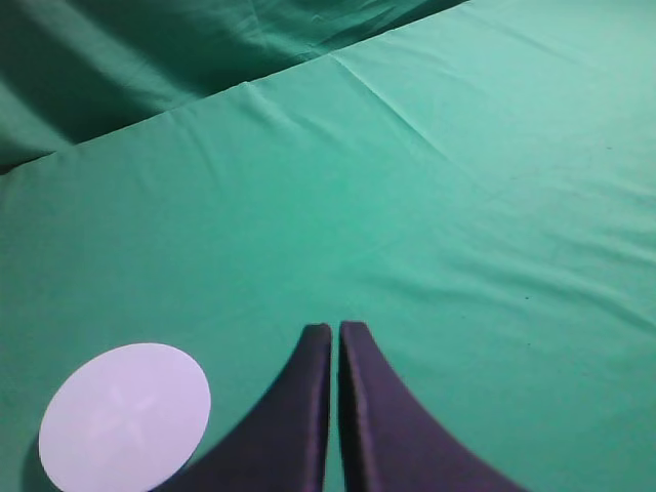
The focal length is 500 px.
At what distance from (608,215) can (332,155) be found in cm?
27.5

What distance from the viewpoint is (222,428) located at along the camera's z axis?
0.358 m

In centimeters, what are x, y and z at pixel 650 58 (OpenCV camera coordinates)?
(38.0, -20.0, 60.0)

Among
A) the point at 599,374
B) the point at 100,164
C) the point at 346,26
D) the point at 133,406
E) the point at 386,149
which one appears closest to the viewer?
the point at 599,374

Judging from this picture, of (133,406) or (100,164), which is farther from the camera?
(100,164)

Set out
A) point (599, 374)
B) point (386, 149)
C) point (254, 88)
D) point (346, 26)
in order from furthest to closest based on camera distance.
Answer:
point (346, 26) > point (254, 88) > point (386, 149) > point (599, 374)

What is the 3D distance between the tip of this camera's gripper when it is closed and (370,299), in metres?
0.299

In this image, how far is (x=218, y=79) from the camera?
0.718 metres

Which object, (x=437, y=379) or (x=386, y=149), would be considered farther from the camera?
(x=386, y=149)

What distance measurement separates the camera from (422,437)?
0.073 metres

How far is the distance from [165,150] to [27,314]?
0.791ft

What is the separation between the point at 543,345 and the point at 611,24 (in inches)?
20.08

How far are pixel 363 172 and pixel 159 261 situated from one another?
22.3 cm

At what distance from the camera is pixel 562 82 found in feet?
1.938

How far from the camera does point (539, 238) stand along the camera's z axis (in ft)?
1.430

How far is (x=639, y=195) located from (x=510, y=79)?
0.736 ft

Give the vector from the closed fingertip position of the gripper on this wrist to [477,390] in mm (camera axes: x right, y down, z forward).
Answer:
(101, 81, 232)

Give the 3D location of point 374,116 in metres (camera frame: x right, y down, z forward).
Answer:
(0.055, -0.133, 0.598)

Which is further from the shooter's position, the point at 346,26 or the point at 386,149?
the point at 346,26

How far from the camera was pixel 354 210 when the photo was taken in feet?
1.616

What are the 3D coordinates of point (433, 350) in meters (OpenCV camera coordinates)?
(0.078, 0.091, 0.378)

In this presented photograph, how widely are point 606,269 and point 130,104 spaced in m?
0.587

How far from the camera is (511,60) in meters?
0.639

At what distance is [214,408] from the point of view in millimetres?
370

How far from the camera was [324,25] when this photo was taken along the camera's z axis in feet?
2.432

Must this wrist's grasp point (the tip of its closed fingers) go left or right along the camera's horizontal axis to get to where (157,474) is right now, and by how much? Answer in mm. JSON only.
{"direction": "left", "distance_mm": 116}

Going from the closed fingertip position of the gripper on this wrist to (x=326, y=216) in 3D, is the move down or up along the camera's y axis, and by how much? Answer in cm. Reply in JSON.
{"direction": "up", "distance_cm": 4.3}
